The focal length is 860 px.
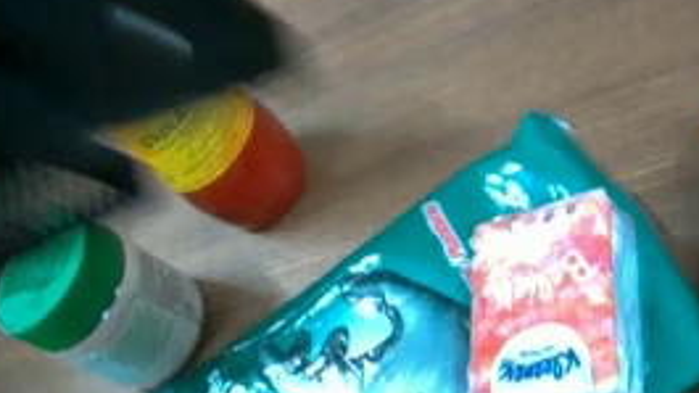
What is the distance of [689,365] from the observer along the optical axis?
0.890 feet

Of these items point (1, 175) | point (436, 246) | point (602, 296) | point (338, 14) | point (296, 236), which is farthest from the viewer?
point (338, 14)

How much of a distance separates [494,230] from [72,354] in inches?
8.03

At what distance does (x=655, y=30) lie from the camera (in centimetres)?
36.6

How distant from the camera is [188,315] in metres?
0.42

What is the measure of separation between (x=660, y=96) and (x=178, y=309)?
0.24m

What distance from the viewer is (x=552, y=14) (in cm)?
40.4

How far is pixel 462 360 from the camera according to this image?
32.0 centimetres

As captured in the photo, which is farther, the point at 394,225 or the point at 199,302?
the point at 199,302

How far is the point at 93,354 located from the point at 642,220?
0.804 feet

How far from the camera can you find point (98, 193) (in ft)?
0.87

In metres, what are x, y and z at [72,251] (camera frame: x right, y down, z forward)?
(-0.124, 0.025, 0.379)

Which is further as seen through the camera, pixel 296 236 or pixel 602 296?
pixel 296 236

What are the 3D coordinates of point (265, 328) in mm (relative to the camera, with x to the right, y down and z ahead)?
(-39, 61, 388)

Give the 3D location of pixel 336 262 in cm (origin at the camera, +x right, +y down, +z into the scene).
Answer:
(-0.6, 3.2, 40.3)

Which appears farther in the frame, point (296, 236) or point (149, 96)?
point (296, 236)

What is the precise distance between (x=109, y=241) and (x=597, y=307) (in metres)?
0.22

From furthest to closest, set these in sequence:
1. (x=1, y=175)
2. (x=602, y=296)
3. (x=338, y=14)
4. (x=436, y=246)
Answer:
(x=338, y=14) > (x=436, y=246) > (x=602, y=296) > (x=1, y=175)

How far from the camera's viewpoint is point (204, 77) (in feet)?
0.65

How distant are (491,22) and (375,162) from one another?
87 millimetres

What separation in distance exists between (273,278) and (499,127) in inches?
5.15

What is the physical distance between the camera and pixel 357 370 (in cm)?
34.5

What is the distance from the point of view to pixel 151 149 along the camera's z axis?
390 mm
